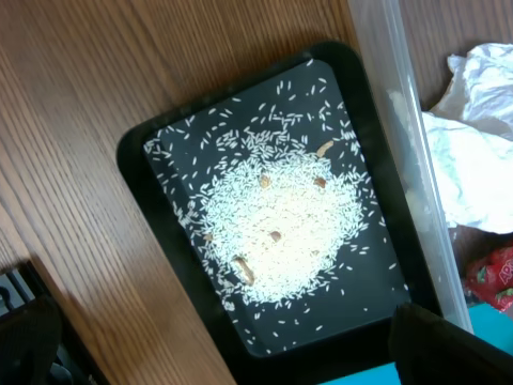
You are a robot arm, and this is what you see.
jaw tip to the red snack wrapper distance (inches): 11.4
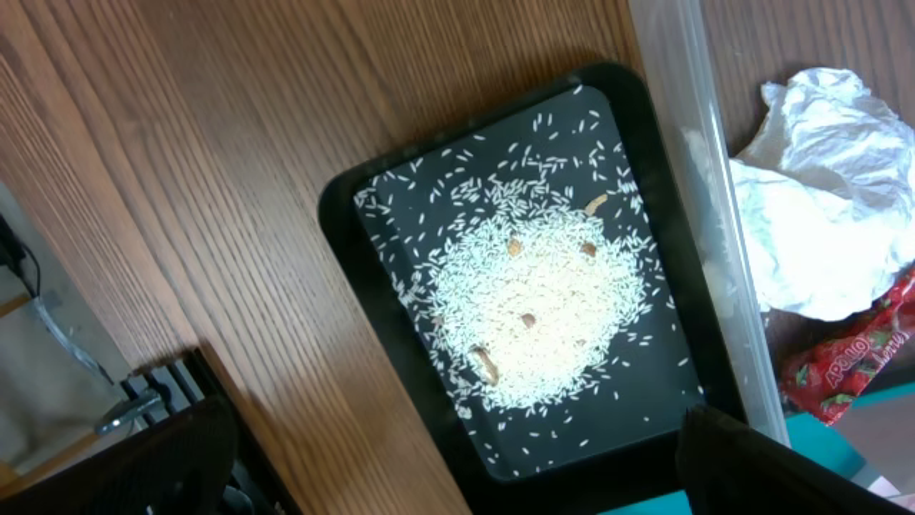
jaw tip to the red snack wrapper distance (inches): 11.5
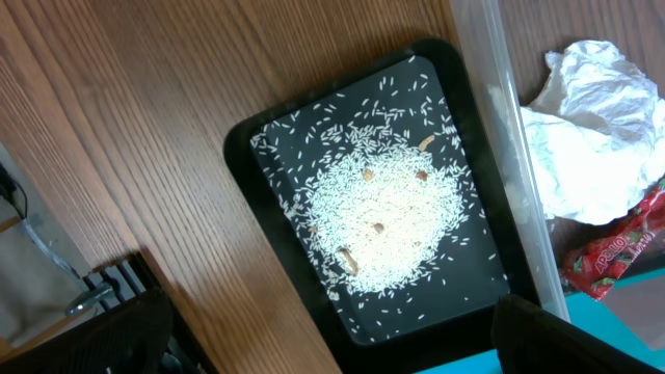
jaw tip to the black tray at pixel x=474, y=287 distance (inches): 10.9
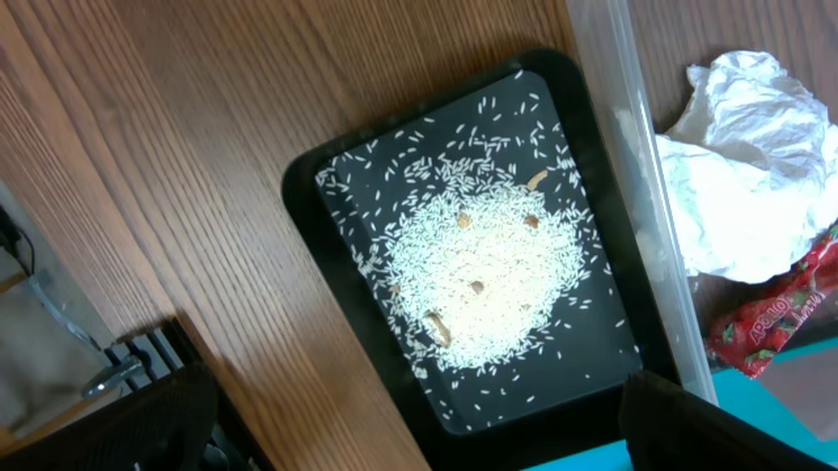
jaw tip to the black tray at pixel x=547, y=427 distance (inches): 11.3
